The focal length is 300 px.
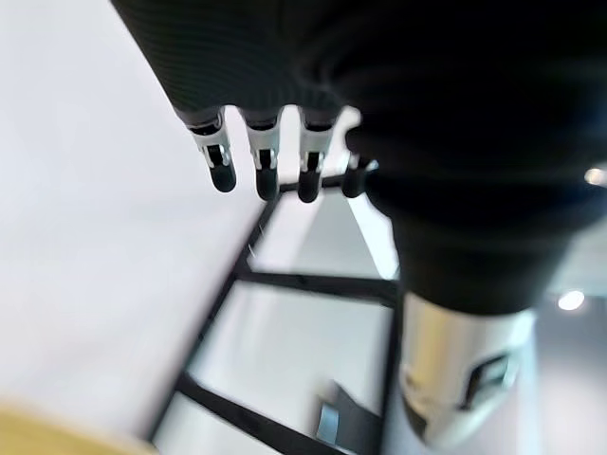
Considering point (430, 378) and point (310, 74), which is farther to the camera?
point (430, 378)

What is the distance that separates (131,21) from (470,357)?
137mm

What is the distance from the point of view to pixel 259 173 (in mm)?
175

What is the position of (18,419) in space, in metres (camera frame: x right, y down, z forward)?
(-0.193, 0.115, 0.192)

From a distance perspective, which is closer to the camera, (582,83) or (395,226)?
(582,83)

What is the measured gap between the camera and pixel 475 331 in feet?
0.289

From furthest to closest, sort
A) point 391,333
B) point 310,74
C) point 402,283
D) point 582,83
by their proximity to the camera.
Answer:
1. point 391,333
2. point 402,283
3. point 310,74
4. point 582,83

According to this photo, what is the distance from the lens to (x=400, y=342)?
0.271 m

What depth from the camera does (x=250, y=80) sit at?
7.8cm

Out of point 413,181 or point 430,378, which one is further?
point 430,378

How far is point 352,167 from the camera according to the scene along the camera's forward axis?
14.0cm

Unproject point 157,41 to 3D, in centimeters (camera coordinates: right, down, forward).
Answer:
(-3.4, -4.6, 6.6)

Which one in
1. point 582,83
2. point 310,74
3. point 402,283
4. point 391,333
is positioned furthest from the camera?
point 391,333

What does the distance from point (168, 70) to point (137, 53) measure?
1.329 ft

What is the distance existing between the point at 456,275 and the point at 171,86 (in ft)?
0.300

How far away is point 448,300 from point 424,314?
14mm

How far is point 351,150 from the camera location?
0.253 feet

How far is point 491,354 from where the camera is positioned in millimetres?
107

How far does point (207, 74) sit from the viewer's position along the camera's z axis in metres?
0.077

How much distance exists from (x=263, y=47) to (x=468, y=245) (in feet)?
0.204

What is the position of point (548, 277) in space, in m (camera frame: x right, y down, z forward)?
(0.055, 0.007, 0.068)

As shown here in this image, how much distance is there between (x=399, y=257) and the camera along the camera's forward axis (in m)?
0.083
